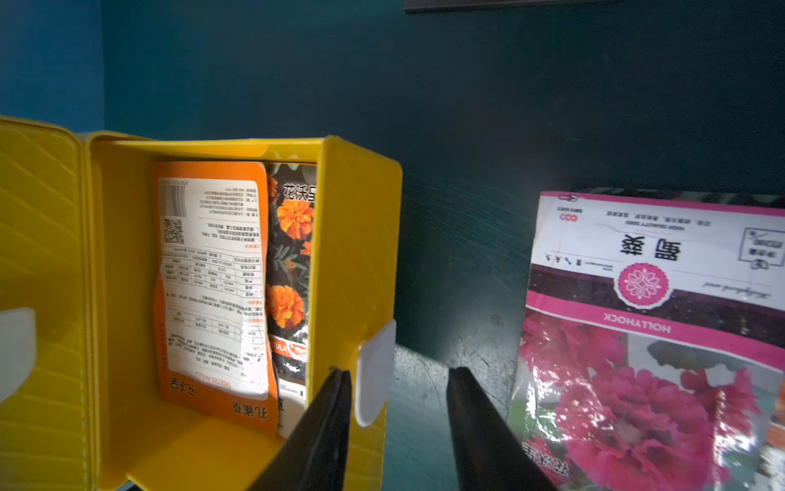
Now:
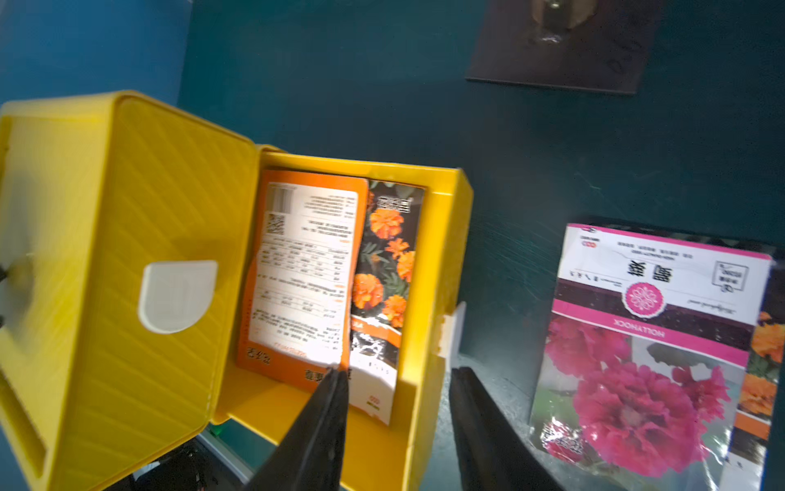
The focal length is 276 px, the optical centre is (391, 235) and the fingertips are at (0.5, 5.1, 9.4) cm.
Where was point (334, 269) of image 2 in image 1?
[245, 283]
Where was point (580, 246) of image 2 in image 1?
[558, 221]
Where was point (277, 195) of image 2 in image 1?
[169, 194]
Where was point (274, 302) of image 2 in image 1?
[188, 326]
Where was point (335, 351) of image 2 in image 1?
[260, 379]
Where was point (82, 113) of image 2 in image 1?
out of view
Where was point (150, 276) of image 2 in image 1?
out of view
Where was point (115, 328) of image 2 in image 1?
out of view
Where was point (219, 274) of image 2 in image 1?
[42, 322]
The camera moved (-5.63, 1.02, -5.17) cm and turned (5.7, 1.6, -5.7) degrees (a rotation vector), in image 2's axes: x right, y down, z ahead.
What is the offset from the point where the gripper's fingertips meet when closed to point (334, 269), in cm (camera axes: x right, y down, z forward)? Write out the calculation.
In image 1: (245, 283)
Lens distortion: small
Without the rotation = (245, 283) rotated by (-5.7, -1.6, 5.7) degrees = (226, 297)
Parallax in x = 226 - 334 = -108 px
Pixels from centre = 226 - 391 = -165 px
Depth = (focal length * move right - pixels from centre * move ahead) / parallax = (276 * (-5.63) - (-165) * (-5.17)) / (-108) = (-1553.88 - 853.05) / (-108) = -2406.93 / (-108) = 22.3 cm
Right of the camera = (x - centre x) * depth / focal length = (334 - 391) * 22.3 / 276 = -4.6 cm
Down from the camera = (y - centre y) * depth / focal length = (269 - 235) * 22.3 / 276 = 2.7 cm
From the fingertips = (right, down, depth) - fingertips = (-4.6, 2.7, 22.3) - (0.5, 5.1, 9.4) = (-5.1, -2.4, 12.9) cm
Is that point where the fingertips would close? no
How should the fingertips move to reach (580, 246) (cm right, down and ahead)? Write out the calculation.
In image 1: (558, 221)
Lens distortion: small
Without the rotation = (558, 221) rotated by (-5.7, -1.6, 5.7) degrees = (547, 265)
Parallax in x = 547 - 580 = -33 px
Pixels from centre = 547 - 391 = 156 px
Depth = (focal length * move right - pixels from centre * move ahead) / parallax = (276 * (-5.63) - 156 * (-5.17)) / (-33) = (-1553.88 - (-806.52)) / (-33) = -747.36 / (-33) = 22.6 cm
Right of the camera = (x - centre x) * depth / focal length = (580 - 391) * 22.6 / 276 = 15.5 cm
Down from the camera = (y - centre y) * depth / focal length = (246 - 235) * 22.6 / 276 = 0.9 cm
From the fingertips = (right, down, depth) - fingertips = (15.5, 0.9, 22.6) - (0.5, 5.1, 9.4) = (15.0, -4.2, 13.2) cm
Is that point where the fingertips would close? no
